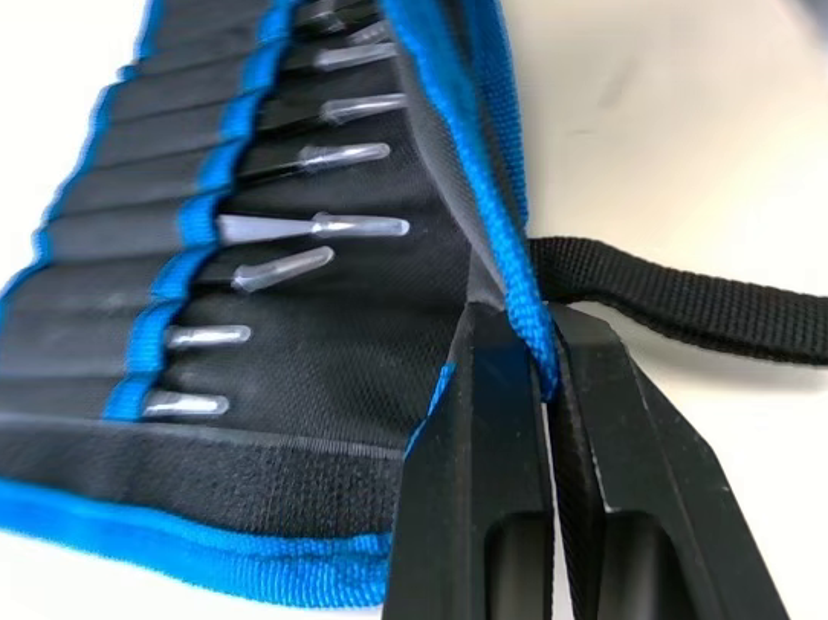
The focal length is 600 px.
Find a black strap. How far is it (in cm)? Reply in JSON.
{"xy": [724, 315], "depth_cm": 10.2}
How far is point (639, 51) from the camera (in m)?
0.15
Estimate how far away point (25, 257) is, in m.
0.18
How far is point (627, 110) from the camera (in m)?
0.14
